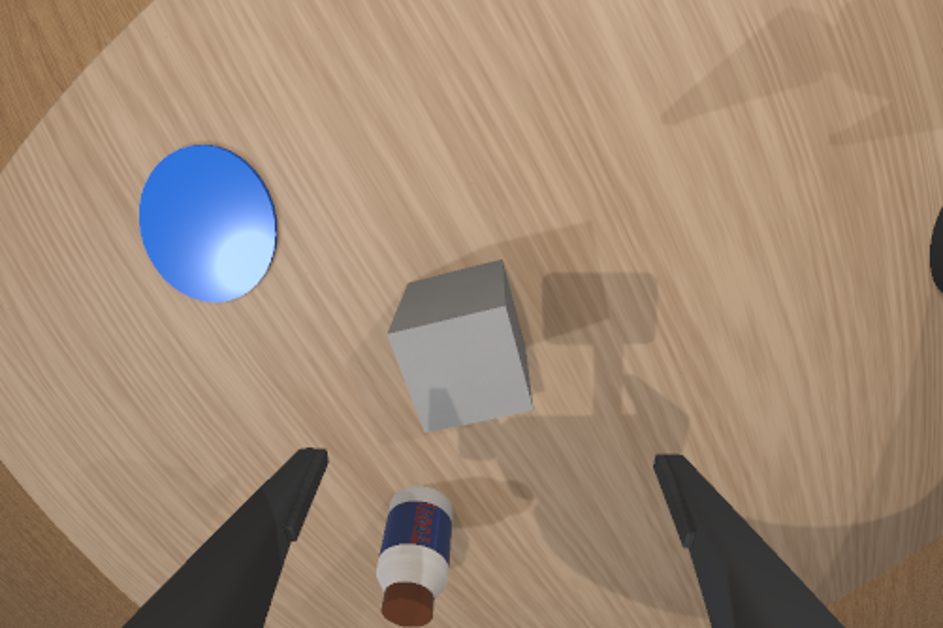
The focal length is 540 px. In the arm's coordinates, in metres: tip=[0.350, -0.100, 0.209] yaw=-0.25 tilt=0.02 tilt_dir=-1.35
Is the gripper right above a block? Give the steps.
Block: at (462, 348)
Spot straight below the gripper: (491, 246)
Gap right in the picture ~ -0.012 m
Gap up in the picture ~ -0.028 m
Picture right, in the arm's axes = (cos(yaw), sin(yaw)) = (cos(-0.25), sin(-0.25)) = (0.969, -0.247)
Picture up, in the arm's axes = (-sin(yaw), cos(yaw)) = (0.247, 0.969)
Move = gap right * picture right + gap up * picture up = -0.012 * (0.969, -0.247) + (-0.028) * (0.247, 0.969) = (-0.019, -0.024) m
Goal = tip + move = (0.350, -0.100) + (-0.019, -0.024) = (0.331, -0.124) m
Distance to move = sqrt((-0.019)**2 + (-0.024)**2) = 0.031 m
Lined up (within 0.02 m)? 0.031 >= 0.02, so no
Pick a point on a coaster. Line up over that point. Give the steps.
Coaster: at (207, 222)
Spot straight below the gripper: (491, 246)
Gap right in the picture ~ -0.160 m
Gap up in the picture ~ 0.016 m
Picture right, in the arm's axes = (cos(yaw), sin(yaw)) = (cos(-0.25), sin(-0.25)) = (0.969, -0.247)
Picture up, in the arm's axes = (-sin(yaw), cos(yaw)) = (0.247, 0.969)
Move = gap right * picture right + gap up * picture up = -0.160 * (0.969, -0.247) + 0.016 * (0.247, 0.969) = (-0.151, 0.055) m
Goal = tip + move = (0.350, -0.100) + (-0.151, 0.055) = (0.199, -0.045) m
Distance to move = sqrt((-0.151)**2 + 0.055**2) = 0.161 m
Lined up before the move (within 0.02 m)? 0.161 >= 0.02, so no
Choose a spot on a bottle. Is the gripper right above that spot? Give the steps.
Bottle: at (415, 555)
Spot straight below the gripper: (491, 246)
Gap right in the picture ~ -0.042 m
Gap up in the picture ~ -0.167 m
Picture right, in the arm's axes = (cos(yaw), sin(yaw)) = (cos(-0.25), sin(-0.25)) = (0.969, -0.247)
Picture up, in the arm's axes = (-sin(yaw), cos(yaw)) = (0.247, 0.969)
Move = gap right * picture right + gap up * picture up = -0.042 * (0.969, -0.247) + (-0.167) * (0.247, 0.969) = (-0.082, -0.151) m
Goal = tip + move = (0.350, -0.100) + (-0.082, -0.151) = (0.268, -0.251) m
Distance to move = sqrt((-0.082)**2 + (-0.151)**2) = 0.172 m
Lined up (within 0.02 m)? 0.172 >= 0.02, so no
